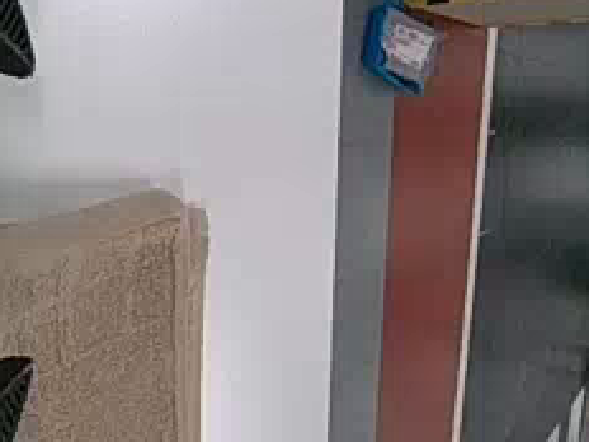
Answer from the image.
Note to self: check how much farther the point at (585, 293) is from the camera than the point at (356, 420). Reply in plain English.
Answer:
The depth of the point at (585, 293) exceeds that of the point at (356, 420) by 10.3 ft.
Would the point at (564, 377) be more than 20 ft from the camera in this shot? Write 1 for yes and 0 for no.
Answer:
0
i need the depth for the point at (493, 412)
Reply in plain English.
Answer:
From where the picture was taken, the point at (493, 412) is about 11.7 ft away.
